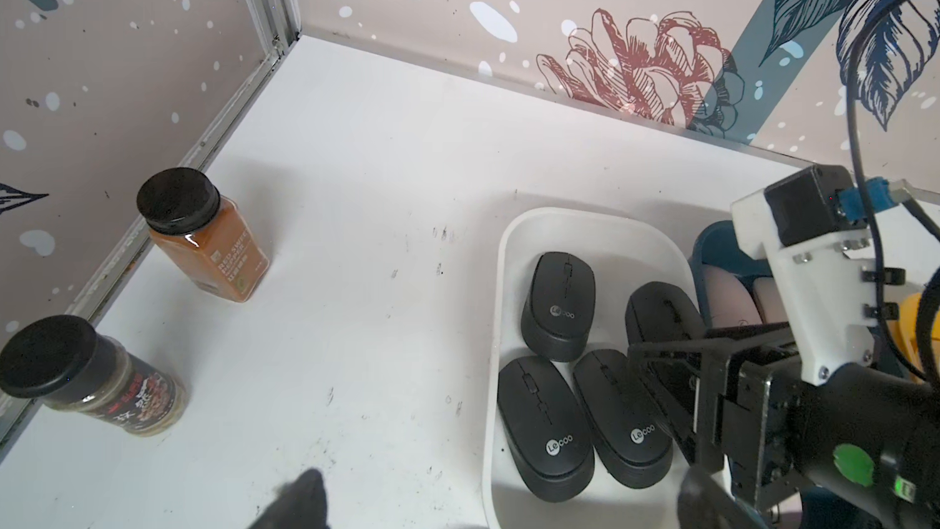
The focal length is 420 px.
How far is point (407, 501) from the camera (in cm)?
29.7
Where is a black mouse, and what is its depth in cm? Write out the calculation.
Location: (546, 424)
Edge pixels: (507, 439), (584, 416)
Span in pixels = √((584 - 507)² + (439 - 416)²) = 80 px
Actual span ≈ 5.9 cm
Distance from the camera = focal length · actual span / span in pixels = 420 · 5.9 / 80 = 31.0 cm
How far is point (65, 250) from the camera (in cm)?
35.6
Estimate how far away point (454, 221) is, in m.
0.420
